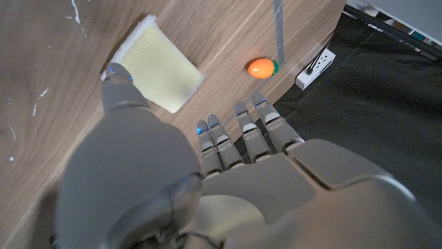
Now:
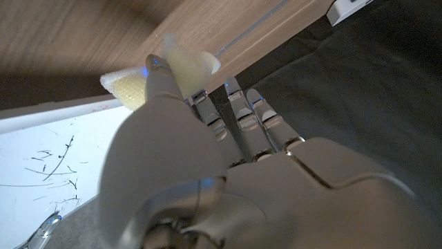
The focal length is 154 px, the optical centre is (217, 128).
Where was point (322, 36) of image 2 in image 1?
[298, 97]
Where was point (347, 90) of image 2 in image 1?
[334, 133]
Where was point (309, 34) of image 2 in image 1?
[287, 98]
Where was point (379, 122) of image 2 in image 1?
[374, 155]
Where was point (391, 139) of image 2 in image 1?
[393, 168]
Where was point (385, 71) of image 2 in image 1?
[358, 113]
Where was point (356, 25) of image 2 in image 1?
[321, 86]
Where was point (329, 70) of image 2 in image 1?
[313, 120]
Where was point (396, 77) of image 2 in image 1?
[369, 115]
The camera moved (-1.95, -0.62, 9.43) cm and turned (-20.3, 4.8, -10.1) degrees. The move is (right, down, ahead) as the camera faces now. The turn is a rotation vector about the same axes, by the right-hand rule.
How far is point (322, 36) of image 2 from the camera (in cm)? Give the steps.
Same point in image 1: (298, 97)
Lens distortion: small, but non-square pixels can throw off triangulation
Estimated depth ≈ 49.5 cm
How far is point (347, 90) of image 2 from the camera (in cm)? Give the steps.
Same point in image 1: (334, 133)
Lens distortion: small
Corrected for the turn = (334, 133) rotated by (20.3, -4.8, 10.1) degrees = (320, 98)
Disparity in x = 320 - 347 = -27 px
Pixels from centre = 320 - 217 = 103 px
Depth = (focal length * move right - pixels from centre * move ahead) / disparity = (154 * (-1.95) - 103 * 9.43) / (-27) = (-300.3 - 971.29) / (-27) = -1271.59 / (-27) = 47.1 cm
